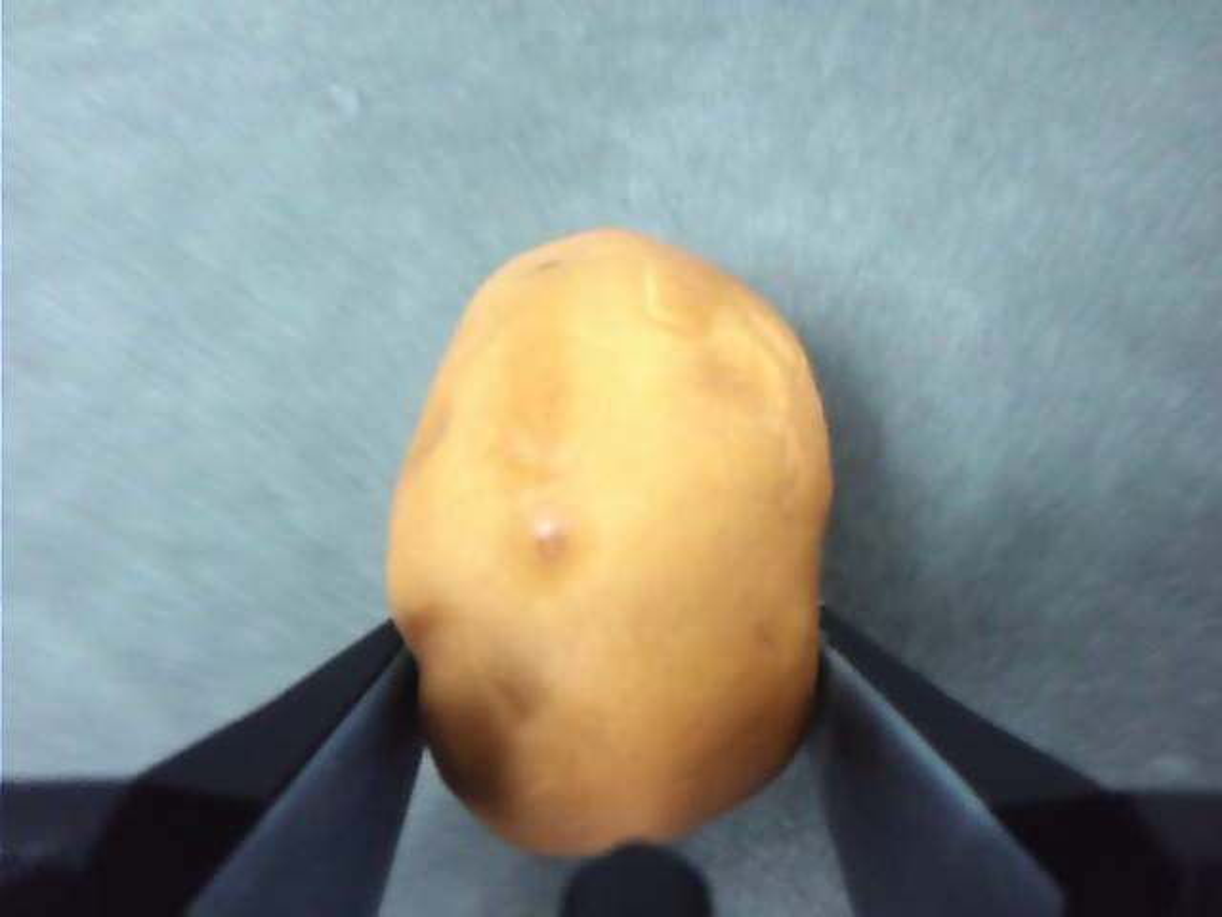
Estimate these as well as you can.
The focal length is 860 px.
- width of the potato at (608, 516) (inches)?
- 2.1 inches
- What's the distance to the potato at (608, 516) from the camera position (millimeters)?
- 91 millimeters
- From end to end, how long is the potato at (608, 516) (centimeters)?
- 7.7 centimeters
